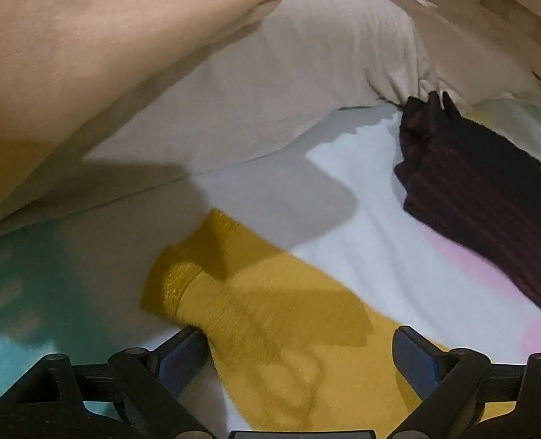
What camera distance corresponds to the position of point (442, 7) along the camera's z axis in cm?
47.5

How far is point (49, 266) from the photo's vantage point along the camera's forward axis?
0.141 meters

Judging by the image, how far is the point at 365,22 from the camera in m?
0.239

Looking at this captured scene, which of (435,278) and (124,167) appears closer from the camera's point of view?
(124,167)

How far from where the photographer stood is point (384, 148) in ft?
0.907

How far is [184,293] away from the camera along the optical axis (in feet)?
0.479

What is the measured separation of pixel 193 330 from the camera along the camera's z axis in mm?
128

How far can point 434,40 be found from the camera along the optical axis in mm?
364

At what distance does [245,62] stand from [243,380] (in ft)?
0.458

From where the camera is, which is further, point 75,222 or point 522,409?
point 75,222

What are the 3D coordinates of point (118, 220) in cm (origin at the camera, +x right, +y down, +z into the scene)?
(-7.3, -0.1, 16.7)

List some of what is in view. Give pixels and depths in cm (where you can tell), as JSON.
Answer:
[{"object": "beige pillow", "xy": [57, 56]}, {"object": "cuff", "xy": [181, 283], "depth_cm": 14.9}, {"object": "white pillow", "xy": [305, 65], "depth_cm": 20.7}, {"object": "folded dark striped garment", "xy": [494, 209], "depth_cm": 24.6}]

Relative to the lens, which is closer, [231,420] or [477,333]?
[231,420]

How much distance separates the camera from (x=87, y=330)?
0.424 feet

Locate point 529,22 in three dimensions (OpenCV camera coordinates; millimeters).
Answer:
(632, -524, 664)

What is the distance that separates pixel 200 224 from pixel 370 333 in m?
0.097

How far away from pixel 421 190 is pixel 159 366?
0.194m

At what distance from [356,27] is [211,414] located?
0.250 metres
